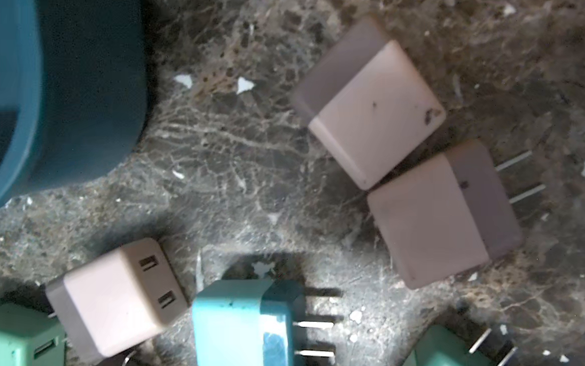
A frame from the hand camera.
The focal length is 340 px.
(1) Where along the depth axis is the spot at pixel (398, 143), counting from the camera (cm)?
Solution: 11.9 cm.
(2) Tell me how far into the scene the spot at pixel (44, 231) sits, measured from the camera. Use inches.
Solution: 7.5 in.
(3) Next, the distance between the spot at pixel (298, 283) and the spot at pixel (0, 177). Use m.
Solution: 0.107 m.
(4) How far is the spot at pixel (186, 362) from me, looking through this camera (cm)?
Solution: 17.7 cm.
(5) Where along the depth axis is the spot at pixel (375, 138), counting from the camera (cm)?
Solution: 12.0 cm.
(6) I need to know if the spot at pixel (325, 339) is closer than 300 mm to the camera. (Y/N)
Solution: Y.
